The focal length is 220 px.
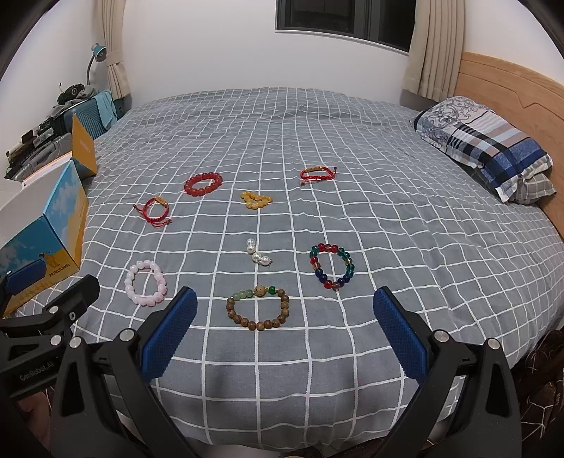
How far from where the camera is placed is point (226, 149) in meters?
0.548

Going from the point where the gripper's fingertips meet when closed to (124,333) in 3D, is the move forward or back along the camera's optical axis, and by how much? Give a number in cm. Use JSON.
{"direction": "back", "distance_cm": 6.9}

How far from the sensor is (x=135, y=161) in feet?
1.647

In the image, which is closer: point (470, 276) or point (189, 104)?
point (470, 276)

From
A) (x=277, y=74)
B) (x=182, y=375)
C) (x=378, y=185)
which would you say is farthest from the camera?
(x=277, y=74)

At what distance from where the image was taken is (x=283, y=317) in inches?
8.04

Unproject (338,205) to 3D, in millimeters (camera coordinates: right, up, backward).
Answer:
(87, 41, -364)

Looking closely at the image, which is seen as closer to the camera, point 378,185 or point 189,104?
point 378,185

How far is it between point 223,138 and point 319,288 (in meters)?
0.575

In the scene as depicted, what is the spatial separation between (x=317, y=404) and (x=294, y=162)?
45.4cm

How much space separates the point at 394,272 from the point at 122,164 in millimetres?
726

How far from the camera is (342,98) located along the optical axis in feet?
3.190

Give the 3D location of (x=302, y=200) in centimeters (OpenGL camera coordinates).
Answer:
(2.5, 4.9, -36.6)

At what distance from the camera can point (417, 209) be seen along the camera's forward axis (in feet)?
1.192

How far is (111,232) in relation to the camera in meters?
0.284

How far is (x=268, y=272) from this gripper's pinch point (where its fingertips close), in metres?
0.130

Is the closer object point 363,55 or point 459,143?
point 459,143

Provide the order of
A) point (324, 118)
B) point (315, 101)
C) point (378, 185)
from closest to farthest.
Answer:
point (378, 185) < point (324, 118) < point (315, 101)

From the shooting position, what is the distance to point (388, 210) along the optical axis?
0.359 m

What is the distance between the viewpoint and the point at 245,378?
0.521 ft

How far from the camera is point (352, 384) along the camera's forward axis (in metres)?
0.159

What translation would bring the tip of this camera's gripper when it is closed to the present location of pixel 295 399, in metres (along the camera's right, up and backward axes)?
(0.005, -0.114, -0.020)

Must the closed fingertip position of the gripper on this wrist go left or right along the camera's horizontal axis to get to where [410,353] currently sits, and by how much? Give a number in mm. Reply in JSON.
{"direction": "right", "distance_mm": 47}

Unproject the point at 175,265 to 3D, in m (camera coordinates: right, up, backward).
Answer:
(-0.148, -0.046, -0.255)

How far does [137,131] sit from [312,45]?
99.9 centimetres

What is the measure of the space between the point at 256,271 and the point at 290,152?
38.4 centimetres

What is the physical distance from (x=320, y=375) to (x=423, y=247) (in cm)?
25.5
